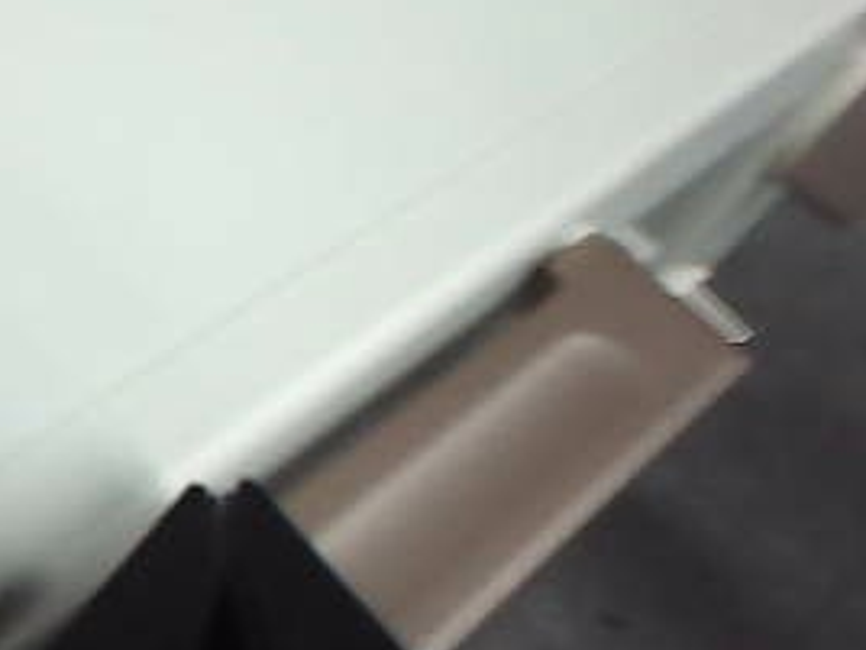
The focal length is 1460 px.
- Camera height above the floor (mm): 327
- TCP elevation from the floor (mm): 220
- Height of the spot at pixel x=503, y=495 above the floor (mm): 191
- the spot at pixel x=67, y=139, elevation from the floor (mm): 203
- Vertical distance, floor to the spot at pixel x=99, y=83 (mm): 203
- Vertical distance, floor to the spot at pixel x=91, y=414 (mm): 204
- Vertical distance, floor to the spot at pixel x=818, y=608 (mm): 0
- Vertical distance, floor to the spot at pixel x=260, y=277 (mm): 204
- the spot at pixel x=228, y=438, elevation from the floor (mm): 204
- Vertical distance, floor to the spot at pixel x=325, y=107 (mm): 204
